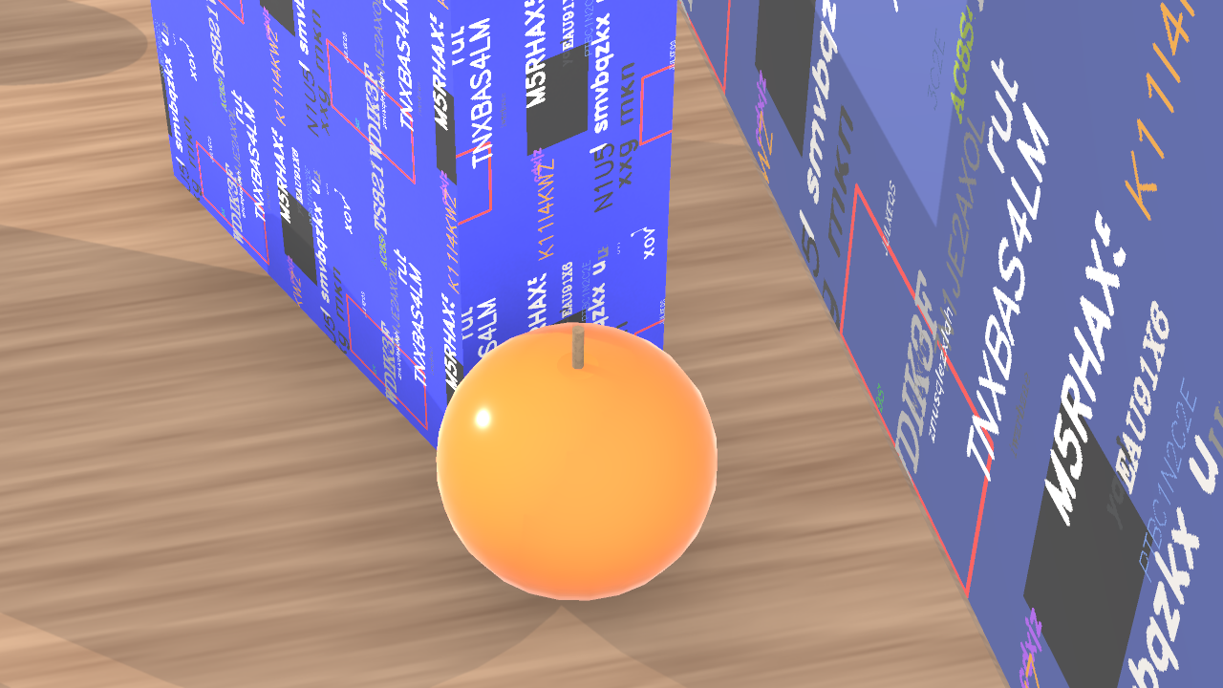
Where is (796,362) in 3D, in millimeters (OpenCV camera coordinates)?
(46, 5, 590)

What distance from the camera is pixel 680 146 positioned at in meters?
0.654

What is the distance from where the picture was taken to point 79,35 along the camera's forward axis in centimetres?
68.9

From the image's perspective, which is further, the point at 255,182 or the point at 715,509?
the point at 255,182

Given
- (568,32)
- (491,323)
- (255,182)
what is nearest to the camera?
(568,32)

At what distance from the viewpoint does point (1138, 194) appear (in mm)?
529

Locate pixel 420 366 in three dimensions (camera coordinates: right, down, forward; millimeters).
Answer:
(-44, 5, 552)

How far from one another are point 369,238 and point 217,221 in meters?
0.094

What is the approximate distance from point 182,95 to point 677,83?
0.473 ft

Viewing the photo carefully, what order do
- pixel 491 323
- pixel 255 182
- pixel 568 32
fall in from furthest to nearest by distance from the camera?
pixel 255 182
pixel 491 323
pixel 568 32

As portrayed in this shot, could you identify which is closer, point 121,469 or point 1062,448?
point 121,469

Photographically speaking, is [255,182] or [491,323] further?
[255,182]

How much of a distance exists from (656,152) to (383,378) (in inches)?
3.66

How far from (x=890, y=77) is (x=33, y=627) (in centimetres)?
29.5

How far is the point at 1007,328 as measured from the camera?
621 millimetres

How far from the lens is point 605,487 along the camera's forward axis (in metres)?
0.494

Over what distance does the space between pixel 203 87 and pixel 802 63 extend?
236 millimetres

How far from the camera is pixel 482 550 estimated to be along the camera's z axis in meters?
0.509

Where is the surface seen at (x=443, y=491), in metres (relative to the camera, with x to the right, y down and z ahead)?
(-0.036, 0.032, 0.513)

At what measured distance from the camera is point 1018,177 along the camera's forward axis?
0.598 meters

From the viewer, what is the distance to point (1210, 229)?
19.56 inches

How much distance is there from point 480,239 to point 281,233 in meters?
0.097

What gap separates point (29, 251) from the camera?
61.7 cm
